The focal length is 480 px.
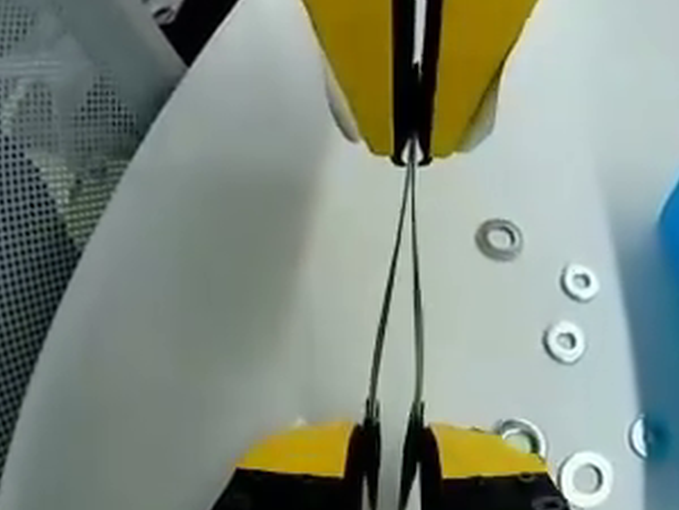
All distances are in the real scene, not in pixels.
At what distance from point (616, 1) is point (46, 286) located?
0.456 metres

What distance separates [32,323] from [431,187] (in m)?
0.208

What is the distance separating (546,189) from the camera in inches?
7.77

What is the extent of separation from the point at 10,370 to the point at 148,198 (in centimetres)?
11.5

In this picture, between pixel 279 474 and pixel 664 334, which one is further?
pixel 664 334

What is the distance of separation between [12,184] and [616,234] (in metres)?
0.280

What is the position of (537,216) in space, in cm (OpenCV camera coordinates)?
(8.3, -1.5, 19.0)

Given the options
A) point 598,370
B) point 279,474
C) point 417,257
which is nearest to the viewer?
point 279,474

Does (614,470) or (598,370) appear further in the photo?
(598,370)

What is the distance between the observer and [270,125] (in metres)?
0.229

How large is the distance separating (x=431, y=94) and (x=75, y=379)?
0.161 meters

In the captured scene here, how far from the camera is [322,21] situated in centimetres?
6.9

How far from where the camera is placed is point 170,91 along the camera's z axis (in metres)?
0.262

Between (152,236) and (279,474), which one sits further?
(152,236)

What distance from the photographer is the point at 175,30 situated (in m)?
0.694

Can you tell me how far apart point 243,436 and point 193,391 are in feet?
0.078

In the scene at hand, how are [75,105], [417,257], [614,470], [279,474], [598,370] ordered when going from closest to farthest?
[279,474]
[614,470]
[598,370]
[417,257]
[75,105]

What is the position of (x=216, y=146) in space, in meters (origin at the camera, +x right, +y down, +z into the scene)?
(-0.061, -0.051, 0.223)

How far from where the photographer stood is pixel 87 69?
0.726ft

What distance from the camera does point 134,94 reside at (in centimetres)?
24.8

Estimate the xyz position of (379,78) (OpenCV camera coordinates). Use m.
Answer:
(0.006, -0.028, 0.072)

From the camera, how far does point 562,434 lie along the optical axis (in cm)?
13.9

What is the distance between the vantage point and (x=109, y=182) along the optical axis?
245mm
